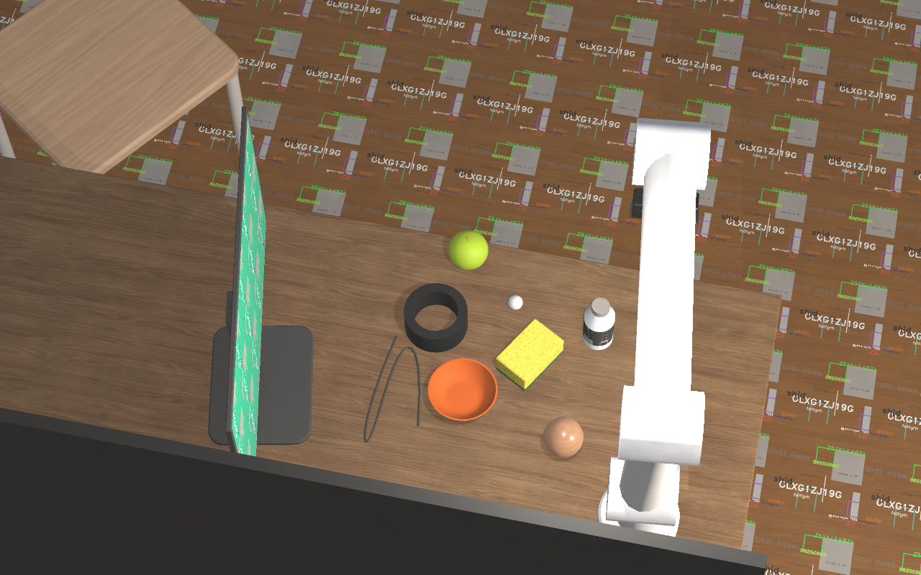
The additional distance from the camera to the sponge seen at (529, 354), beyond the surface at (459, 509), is 2.3 ft.
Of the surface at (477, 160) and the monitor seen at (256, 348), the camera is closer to the monitor seen at (256, 348).
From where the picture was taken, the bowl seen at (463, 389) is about 11.8 ft away.
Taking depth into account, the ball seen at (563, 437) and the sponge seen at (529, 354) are 0.6 ft apart.
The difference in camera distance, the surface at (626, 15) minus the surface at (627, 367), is 4.8 ft.
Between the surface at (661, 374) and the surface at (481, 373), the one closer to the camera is the surface at (661, 374).
